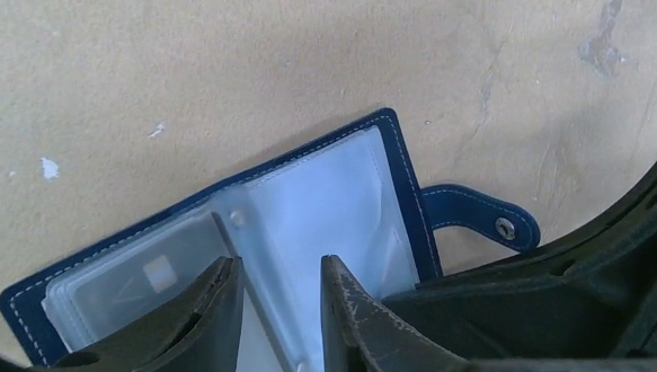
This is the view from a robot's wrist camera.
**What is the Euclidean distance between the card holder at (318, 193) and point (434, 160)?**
Approximately 62 mm.

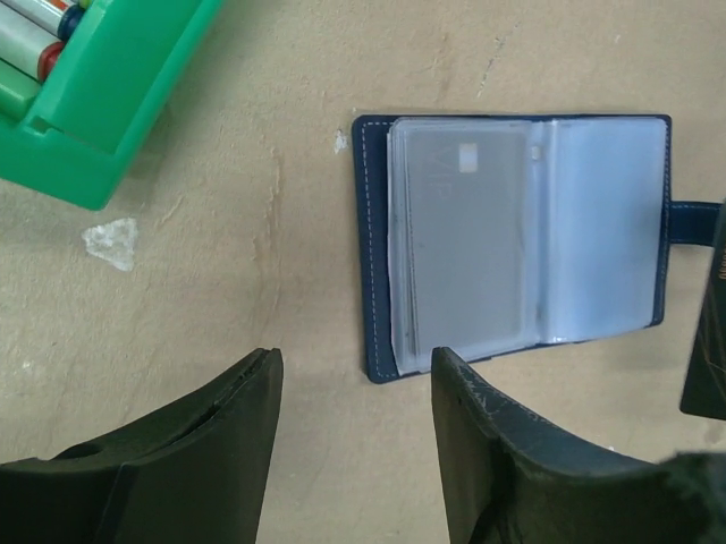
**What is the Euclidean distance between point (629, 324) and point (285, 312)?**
Approximately 160 mm.

